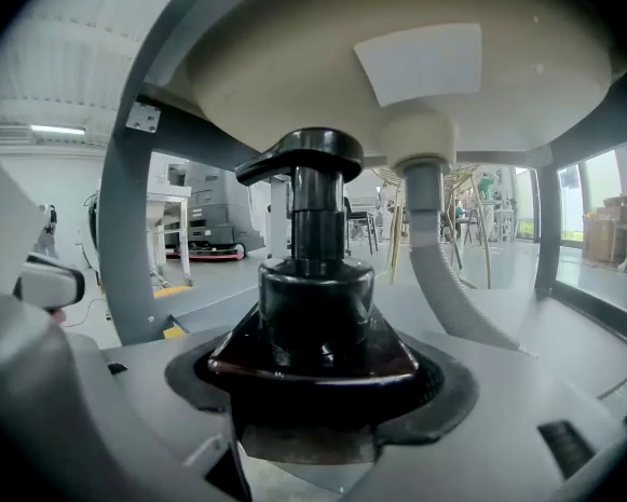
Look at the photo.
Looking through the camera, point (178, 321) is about 18.3 centimeters away.
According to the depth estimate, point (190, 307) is 22.4 centimeters from the camera.
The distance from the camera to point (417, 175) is 13.0 centimeters.
